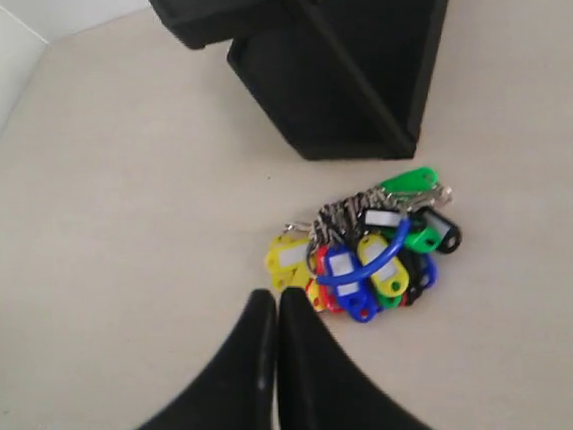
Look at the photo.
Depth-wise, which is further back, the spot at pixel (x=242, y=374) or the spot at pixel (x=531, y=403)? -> The spot at pixel (x=531, y=403).
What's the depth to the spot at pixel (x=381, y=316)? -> 0.353 meters.
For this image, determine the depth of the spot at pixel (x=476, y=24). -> 0.435 meters.
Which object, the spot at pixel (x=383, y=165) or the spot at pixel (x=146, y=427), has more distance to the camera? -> The spot at pixel (x=383, y=165).
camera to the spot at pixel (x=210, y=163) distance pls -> 0.538 meters.
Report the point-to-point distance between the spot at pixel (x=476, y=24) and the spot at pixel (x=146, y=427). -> 0.457 meters.
